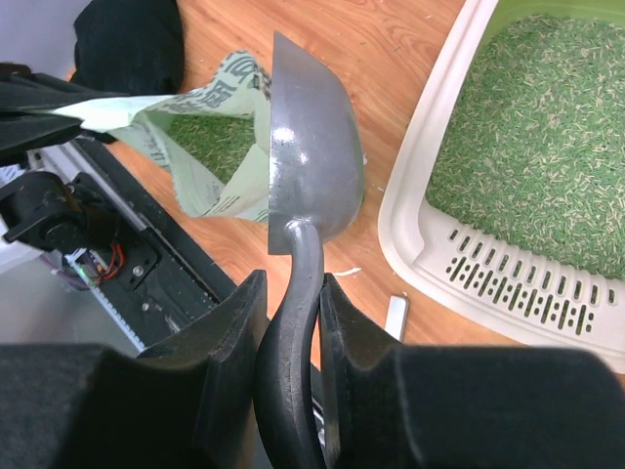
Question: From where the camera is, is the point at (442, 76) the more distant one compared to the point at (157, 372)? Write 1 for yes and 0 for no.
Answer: 1

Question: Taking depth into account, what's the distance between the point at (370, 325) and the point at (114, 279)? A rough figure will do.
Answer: 546 millimetres

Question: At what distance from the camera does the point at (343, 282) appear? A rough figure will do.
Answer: 459 millimetres

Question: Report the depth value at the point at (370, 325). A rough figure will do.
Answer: 92 millimetres

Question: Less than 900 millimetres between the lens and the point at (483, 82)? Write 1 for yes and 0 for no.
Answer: 1

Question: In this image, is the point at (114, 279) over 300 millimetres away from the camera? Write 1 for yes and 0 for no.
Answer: 1

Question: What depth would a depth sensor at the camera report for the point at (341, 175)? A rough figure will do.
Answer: 144 millimetres

